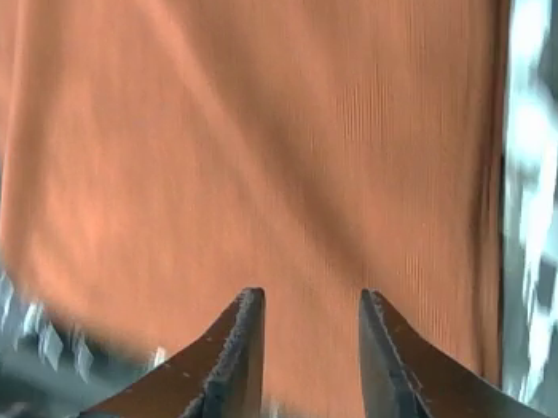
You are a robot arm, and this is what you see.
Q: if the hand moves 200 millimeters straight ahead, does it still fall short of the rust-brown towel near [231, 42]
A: no
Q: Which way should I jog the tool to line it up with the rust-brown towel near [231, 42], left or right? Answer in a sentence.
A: For the rust-brown towel near [231, 42], it's left.
